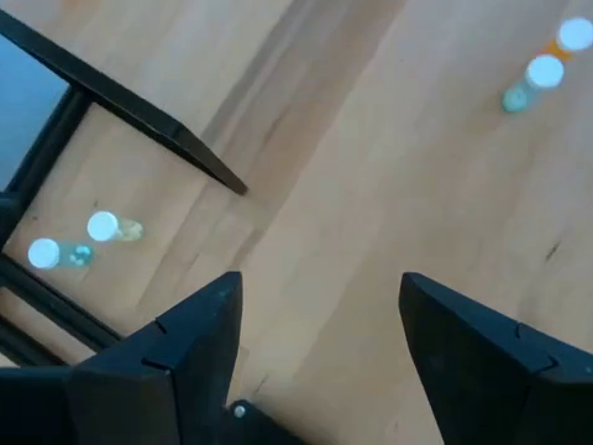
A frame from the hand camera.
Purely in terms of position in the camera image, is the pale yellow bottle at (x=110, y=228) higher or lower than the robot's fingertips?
Higher

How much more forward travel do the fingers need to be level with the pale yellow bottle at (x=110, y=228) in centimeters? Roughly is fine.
23 cm

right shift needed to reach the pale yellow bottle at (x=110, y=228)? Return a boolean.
False

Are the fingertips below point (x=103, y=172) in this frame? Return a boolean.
True

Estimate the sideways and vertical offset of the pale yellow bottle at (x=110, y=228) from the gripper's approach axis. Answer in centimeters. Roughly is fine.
16 cm to the left, 7 cm down

